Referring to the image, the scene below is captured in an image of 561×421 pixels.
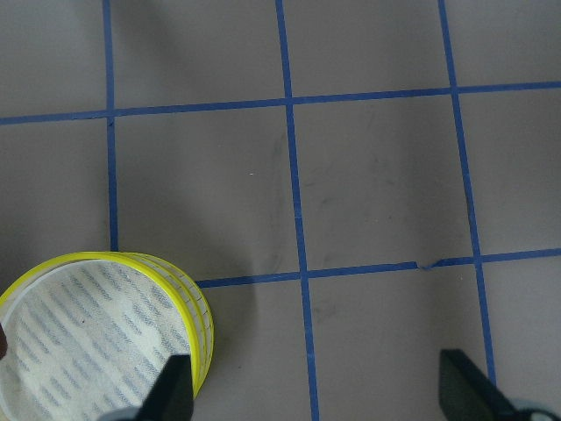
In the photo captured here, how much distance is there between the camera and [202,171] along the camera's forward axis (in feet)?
1.794

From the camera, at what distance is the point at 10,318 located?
16.81 inches

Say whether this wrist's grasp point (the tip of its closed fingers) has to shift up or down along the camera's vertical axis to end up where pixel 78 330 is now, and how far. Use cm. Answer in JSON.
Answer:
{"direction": "down", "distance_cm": 7.2}

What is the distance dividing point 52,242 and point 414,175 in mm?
492

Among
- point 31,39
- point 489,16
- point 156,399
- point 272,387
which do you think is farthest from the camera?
point 489,16

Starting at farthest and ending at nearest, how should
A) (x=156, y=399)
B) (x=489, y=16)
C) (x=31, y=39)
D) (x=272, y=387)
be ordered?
(x=489, y=16) → (x=31, y=39) → (x=272, y=387) → (x=156, y=399)

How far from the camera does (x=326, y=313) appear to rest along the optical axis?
0.534m

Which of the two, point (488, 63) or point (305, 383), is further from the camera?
point (488, 63)

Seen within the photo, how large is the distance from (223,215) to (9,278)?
0.287 metres

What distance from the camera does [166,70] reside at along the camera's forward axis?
560mm

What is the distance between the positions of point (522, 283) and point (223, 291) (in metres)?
0.406

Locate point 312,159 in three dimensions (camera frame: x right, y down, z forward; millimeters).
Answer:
(37, -67, 556)

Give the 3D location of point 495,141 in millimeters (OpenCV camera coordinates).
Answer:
(296, -93, 571)

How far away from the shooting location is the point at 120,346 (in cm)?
43.7

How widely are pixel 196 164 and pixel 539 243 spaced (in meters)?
0.483

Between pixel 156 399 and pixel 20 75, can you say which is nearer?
pixel 156 399

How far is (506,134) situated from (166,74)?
48.3 cm

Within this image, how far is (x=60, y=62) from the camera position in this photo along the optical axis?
0.554 metres

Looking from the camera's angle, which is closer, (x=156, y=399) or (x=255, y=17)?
(x=156, y=399)

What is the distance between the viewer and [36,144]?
1.773 feet

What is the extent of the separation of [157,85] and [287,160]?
0.207 metres

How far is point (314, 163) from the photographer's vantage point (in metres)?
0.555

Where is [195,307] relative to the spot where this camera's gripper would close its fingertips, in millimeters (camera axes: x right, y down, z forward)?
(-113, 53, 299)

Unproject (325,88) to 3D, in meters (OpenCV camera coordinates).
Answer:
(0.056, -0.168, 0.567)

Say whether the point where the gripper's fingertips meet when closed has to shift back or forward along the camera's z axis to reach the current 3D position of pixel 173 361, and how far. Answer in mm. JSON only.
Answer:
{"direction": "back", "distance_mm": 23}

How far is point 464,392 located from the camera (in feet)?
0.415

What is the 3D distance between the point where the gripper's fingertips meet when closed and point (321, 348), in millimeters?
391
